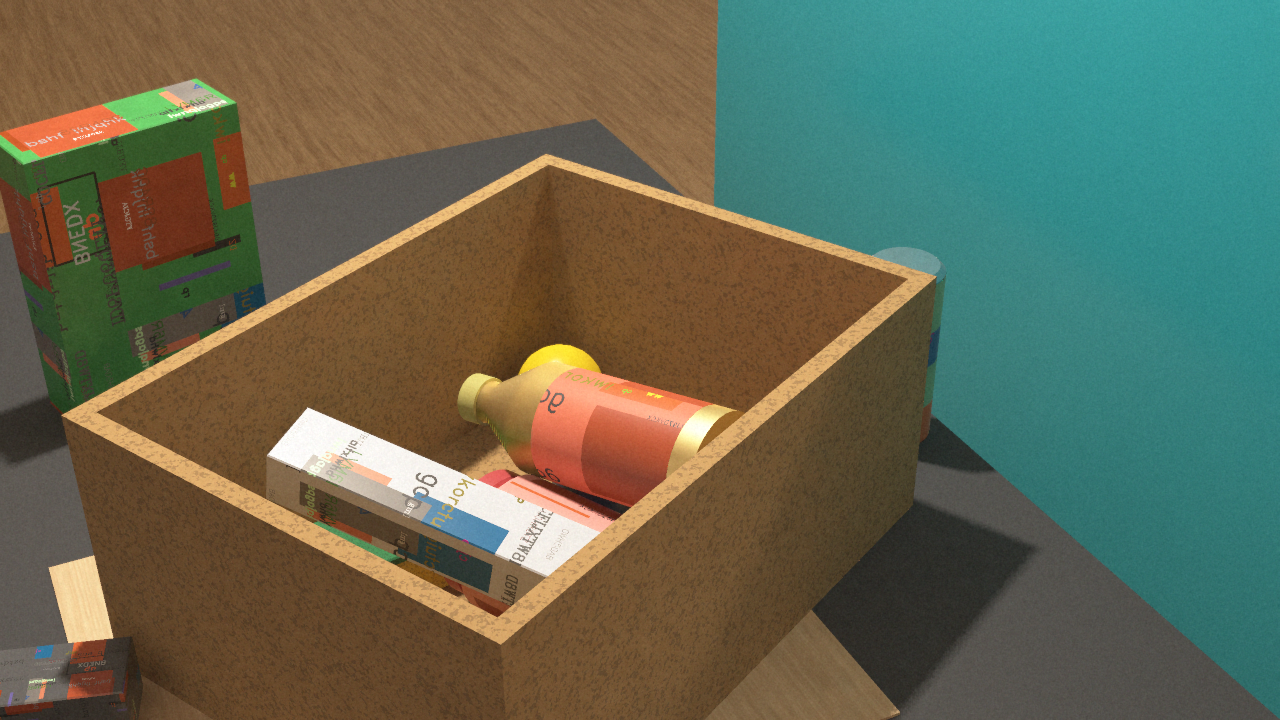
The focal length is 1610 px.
Give the depth of the bottle @ <592, 428> relative to the camera.
Approx. 89.4 centimeters
From the camera, how far is the box @ <419, 508>?
Approx. 84.1 centimeters
Camera distance of the surface at <688, 301>?
Approx. 107.3 centimeters
